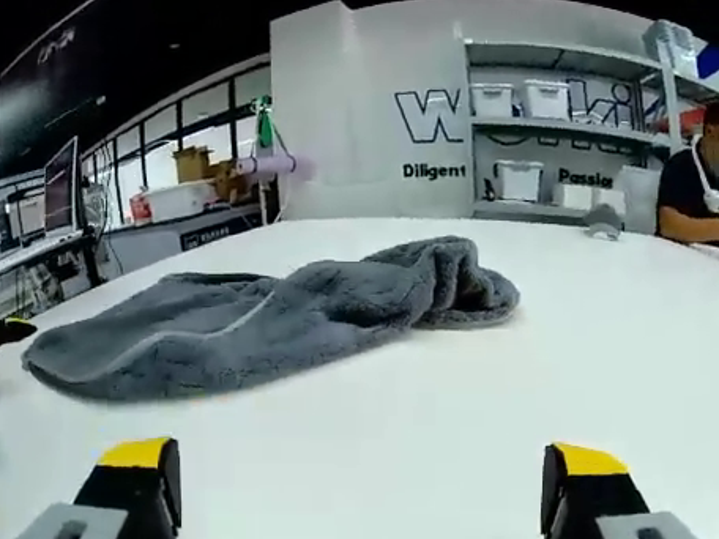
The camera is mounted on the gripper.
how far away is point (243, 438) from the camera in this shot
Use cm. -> About 18.6 centimetres.
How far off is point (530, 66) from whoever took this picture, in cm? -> That's 225.0 centimetres.
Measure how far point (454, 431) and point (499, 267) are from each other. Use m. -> My estimate is 0.384 metres.
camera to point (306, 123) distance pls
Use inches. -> Somewhere near 118.5 inches.
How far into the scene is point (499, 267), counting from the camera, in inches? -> Estimated at 20.2 inches.
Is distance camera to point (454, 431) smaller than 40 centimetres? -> Yes.
